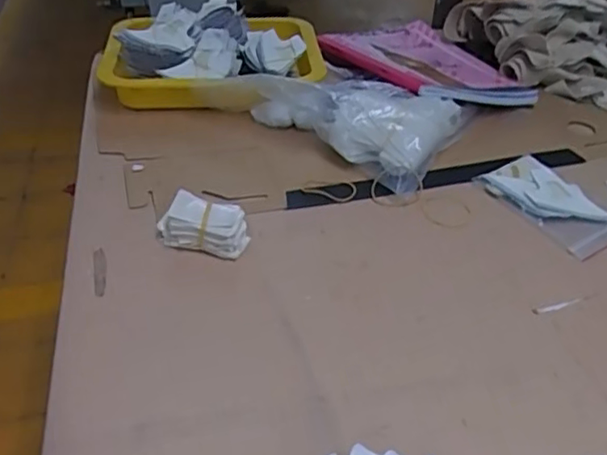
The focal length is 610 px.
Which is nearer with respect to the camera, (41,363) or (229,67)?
(229,67)

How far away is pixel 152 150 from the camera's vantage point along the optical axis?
624 mm

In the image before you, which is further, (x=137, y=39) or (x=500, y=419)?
(x=137, y=39)

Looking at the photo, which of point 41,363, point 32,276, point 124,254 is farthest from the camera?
point 32,276

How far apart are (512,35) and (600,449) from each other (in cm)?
50.2

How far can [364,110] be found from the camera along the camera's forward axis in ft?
1.904

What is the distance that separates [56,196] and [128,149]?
1.142 meters

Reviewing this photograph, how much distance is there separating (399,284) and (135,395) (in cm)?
21.8

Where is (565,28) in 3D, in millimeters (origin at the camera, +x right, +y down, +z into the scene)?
(299, -228, 709)

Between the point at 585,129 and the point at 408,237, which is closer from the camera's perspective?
the point at 408,237

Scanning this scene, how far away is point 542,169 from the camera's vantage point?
588 mm

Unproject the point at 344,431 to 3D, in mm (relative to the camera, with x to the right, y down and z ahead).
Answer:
(26, 130, 393)

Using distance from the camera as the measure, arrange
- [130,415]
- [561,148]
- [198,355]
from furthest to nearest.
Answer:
[561,148], [198,355], [130,415]

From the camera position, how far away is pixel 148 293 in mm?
486

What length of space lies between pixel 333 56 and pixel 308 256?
0.322 m

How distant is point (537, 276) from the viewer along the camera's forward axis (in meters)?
0.499

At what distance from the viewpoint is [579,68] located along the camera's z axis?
716mm

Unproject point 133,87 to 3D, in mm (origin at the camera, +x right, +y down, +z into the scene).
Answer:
(-180, -148, 646)

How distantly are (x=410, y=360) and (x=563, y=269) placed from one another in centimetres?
16.6

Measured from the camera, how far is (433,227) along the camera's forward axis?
0.549m

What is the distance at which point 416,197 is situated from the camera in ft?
1.896

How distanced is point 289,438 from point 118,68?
0.471 meters

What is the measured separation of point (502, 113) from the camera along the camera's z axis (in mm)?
679
